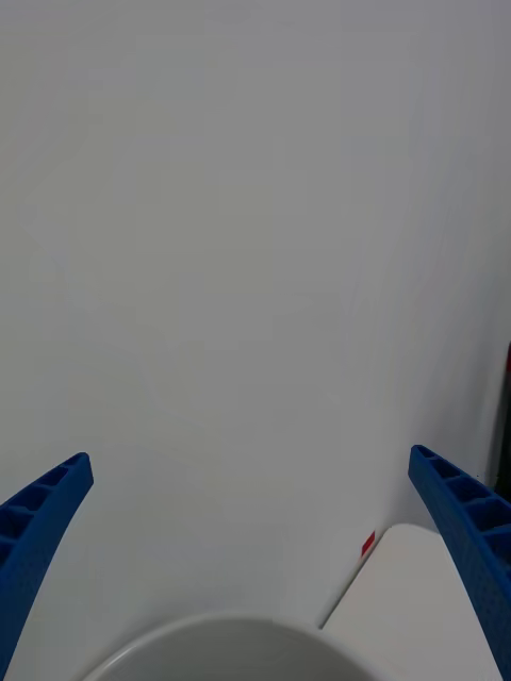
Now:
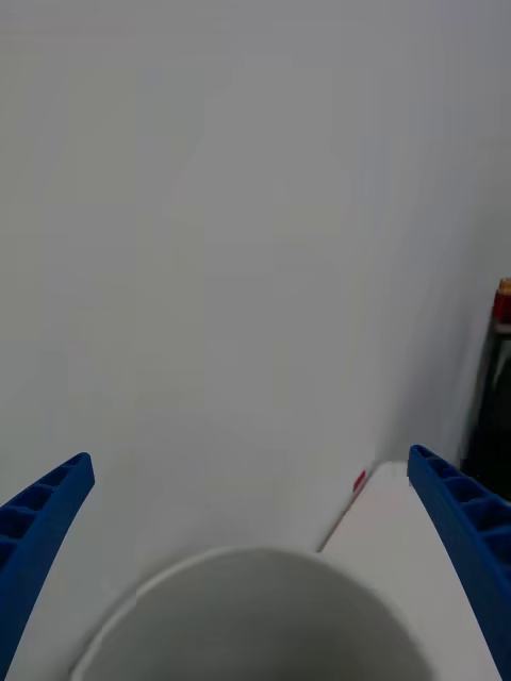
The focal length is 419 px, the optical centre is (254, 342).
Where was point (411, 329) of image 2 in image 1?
[420, 378]
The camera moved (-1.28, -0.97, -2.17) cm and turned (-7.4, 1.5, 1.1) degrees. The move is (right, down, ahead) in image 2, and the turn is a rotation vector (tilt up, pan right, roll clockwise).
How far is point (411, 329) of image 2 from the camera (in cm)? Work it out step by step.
Match in image 1: (420, 378)
Lens distortion: small
With the camera's turn undone = (420, 378) rotated by (7.4, -1.5, -1.1) degrees = (407, 321)
Shift in y = 321 - 329 = -8 px, too small to triangulate
Depth: about 59.4 cm
